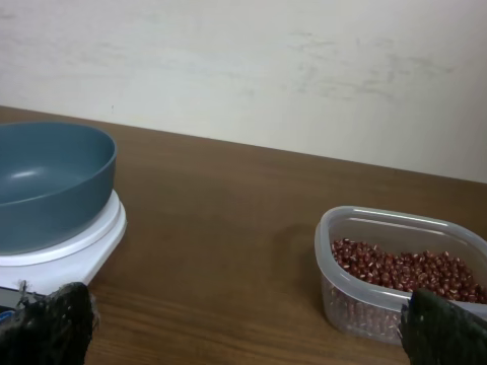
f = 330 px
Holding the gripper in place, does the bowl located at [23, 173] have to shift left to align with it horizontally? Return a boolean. False
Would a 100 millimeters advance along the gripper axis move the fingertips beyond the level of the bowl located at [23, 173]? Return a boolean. False
